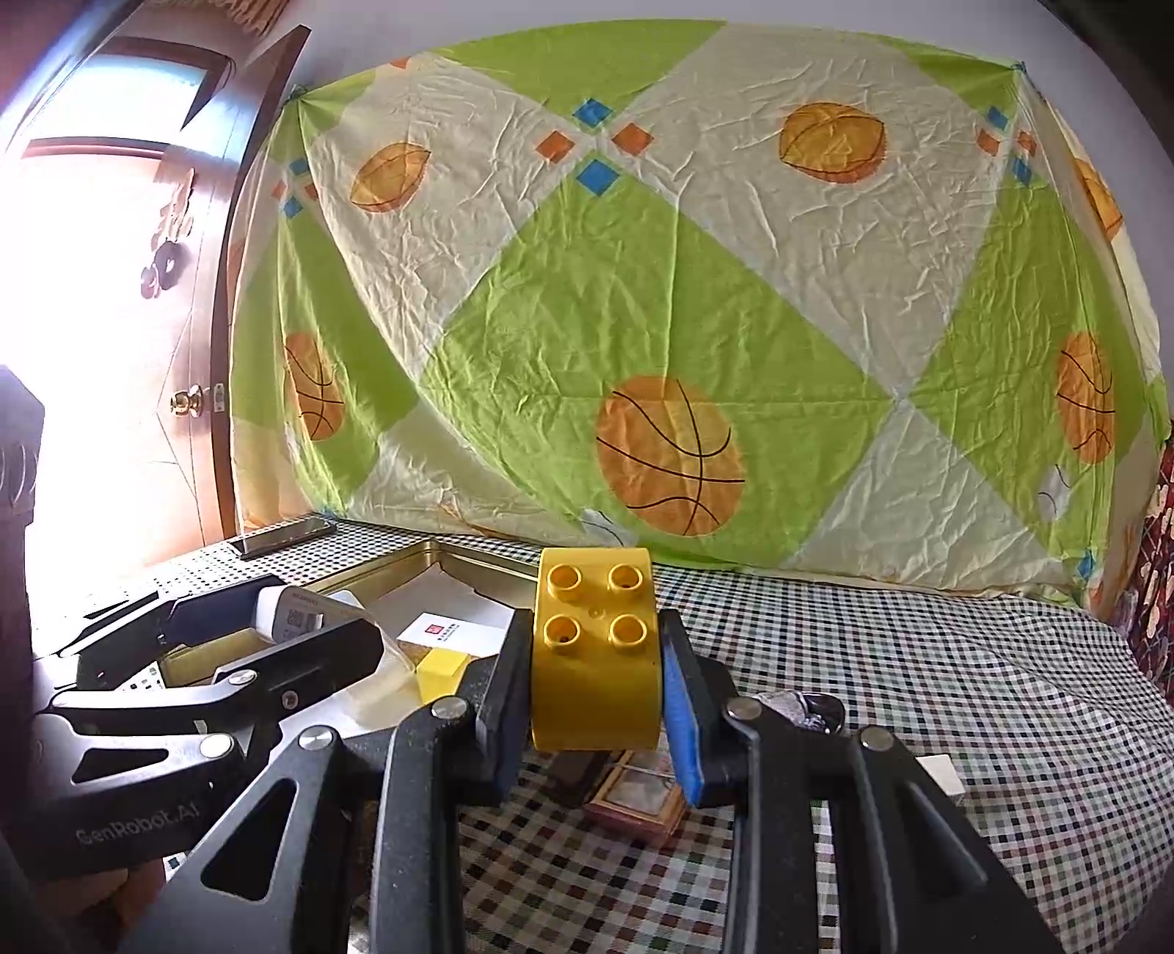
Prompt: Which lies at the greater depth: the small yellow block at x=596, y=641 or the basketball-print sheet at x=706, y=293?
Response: basketball-print sheet

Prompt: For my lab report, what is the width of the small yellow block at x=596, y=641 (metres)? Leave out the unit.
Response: 0.030

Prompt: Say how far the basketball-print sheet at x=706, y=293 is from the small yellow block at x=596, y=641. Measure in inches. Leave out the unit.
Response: 15.6

